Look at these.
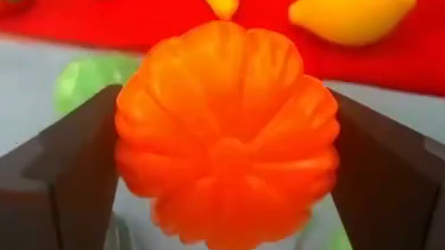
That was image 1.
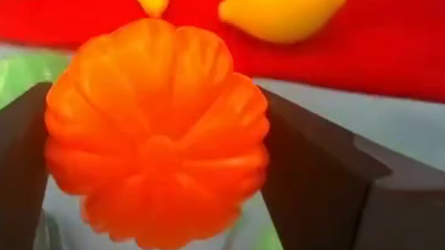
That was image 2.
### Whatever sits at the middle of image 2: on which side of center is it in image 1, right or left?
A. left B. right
B. right

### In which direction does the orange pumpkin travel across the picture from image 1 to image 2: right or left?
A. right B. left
B. left

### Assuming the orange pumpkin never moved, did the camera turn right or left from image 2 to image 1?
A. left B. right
A. left

